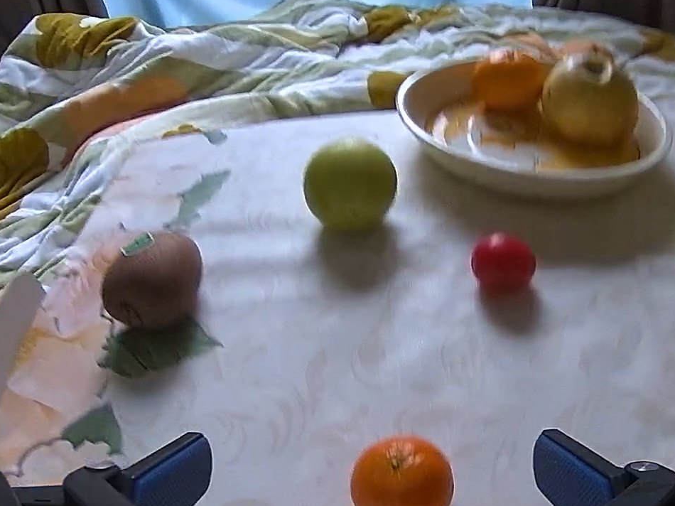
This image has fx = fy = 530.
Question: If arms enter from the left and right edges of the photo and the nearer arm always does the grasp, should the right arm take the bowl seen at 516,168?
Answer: yes

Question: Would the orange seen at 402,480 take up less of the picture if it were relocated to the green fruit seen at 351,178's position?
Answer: yes

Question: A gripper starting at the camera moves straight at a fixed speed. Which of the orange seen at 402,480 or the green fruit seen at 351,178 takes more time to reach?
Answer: the green fruit

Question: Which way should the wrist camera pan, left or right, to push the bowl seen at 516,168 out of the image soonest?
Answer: left

